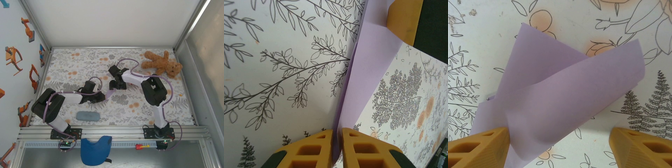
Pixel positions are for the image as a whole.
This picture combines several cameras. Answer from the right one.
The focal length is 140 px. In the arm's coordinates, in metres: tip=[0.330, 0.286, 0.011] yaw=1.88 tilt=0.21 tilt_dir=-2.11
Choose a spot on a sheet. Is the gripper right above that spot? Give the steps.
Sheet: pixel (563, 101)
Spot straight below the gripper: (560, 133)
Offset right in the picture ≈ 0.003 m
Offset up in the picture ≈ 0.028 m
Picture right, in the arm's axes = (cos(yaw), sin(yaw)) = (cos(1.88), sin(1.88)) = (-0.304, 0.953)
Picture up, in the arm's axes = (-sin(yaw), cos(yaw)) = (-0.953, -0.304)
Move = offset right · picture right + offset up · picture up = 0.003 · (-0.304, 0.953) + 0.028 · (-0.953, -0.304) = (-0.028, -0.006) m
Target = tip + move = (0.330, 0.286) + (-0.028, -0.006) = (0.302, 0.280) m
Length of the move = √((-0.028)² + (-0.006)²) = 0.029 m
Lined up (within 0.02 m)? 0.029 ≥ 0.02, so no
